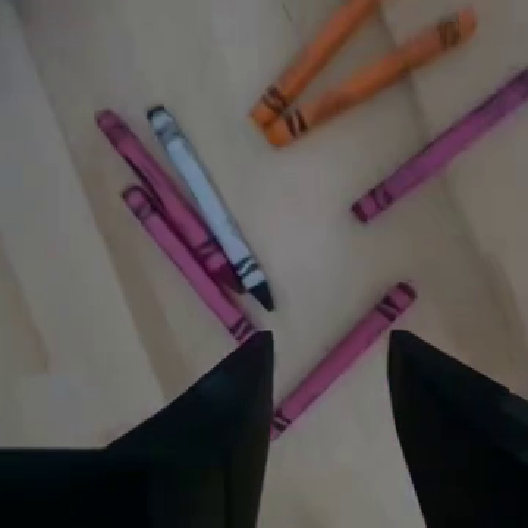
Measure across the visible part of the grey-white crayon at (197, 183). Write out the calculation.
Real size ≈ 9.1 cm
Endpoints: (154, 107), (270, 310)
Size in the image = sqrt((270 - 154)^2 + (310 - 107)^2) = 234 px
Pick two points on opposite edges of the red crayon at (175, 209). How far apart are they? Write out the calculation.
Real size ≈ 9.3 cm
Endpoints: (101, 110), (237, 292)
Size in the image = sqrt((237 - 101)^2 + (292 - 110)^2) = 227 px
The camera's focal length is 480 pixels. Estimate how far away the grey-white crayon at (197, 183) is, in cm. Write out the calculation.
Depth = focal length * real size / size in the image = 480 * 9.1 / 234 = 18.7 cm
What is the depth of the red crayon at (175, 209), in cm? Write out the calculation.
Depth = focal length * real size / size in the image = 480 * 9.3 / 227 = 19.7 cm
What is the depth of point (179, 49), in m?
0.189
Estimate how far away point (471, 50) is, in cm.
16.6
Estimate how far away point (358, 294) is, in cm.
18.1
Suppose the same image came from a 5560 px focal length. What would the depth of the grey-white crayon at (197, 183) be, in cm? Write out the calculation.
Depth = focal length * real size / size in the image = 5560 * 9.1 / 234 = 216.2 cm
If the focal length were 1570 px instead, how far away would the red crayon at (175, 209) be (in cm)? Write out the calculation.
Depth = focal length * real size / size in the image = 1570 * 9.3 / 227 = 64.3 cm
